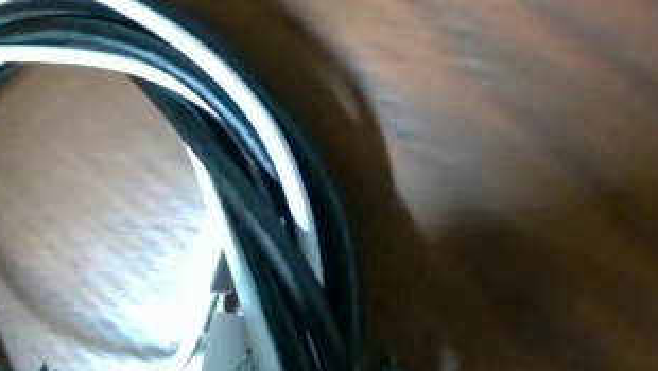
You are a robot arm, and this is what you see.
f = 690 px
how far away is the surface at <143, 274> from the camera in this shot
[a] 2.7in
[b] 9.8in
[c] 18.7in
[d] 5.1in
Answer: d
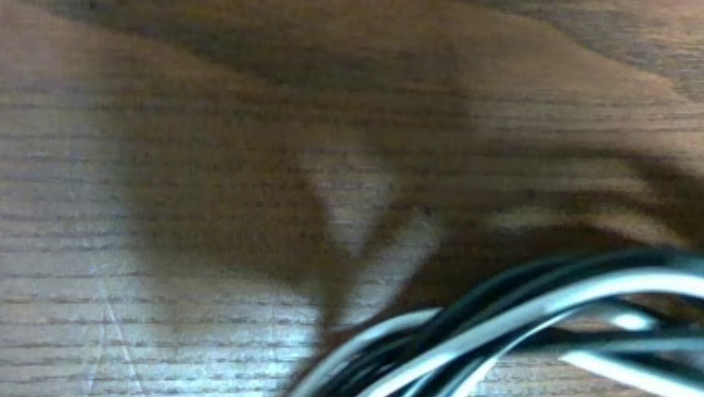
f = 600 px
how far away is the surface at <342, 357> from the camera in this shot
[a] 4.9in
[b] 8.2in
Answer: a
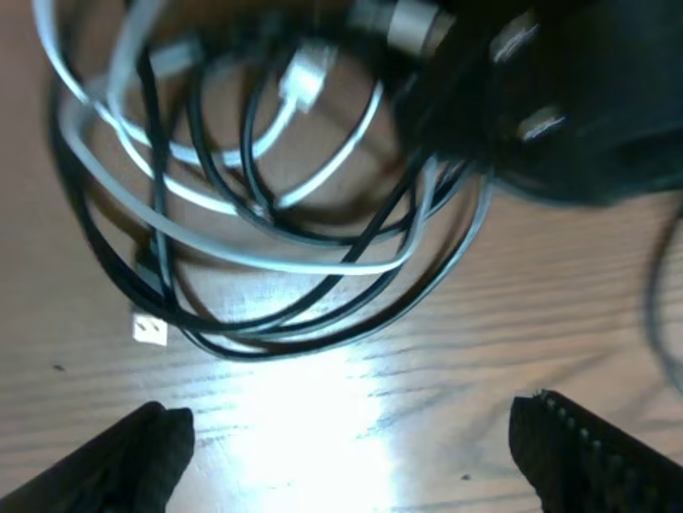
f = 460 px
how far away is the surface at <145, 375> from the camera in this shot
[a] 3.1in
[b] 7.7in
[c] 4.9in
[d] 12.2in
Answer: b
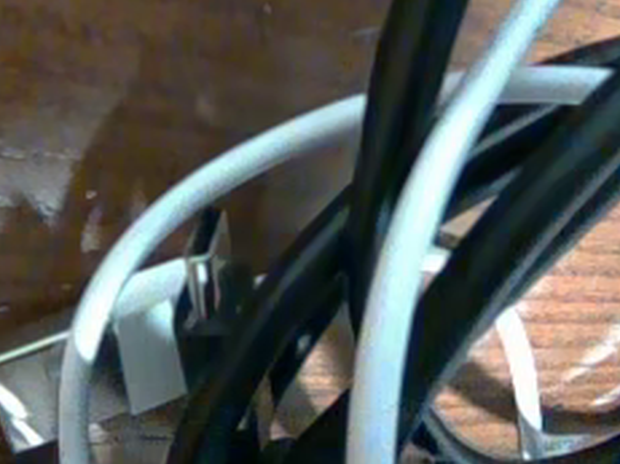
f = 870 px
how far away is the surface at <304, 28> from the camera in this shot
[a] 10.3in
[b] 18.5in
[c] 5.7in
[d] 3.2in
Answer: d
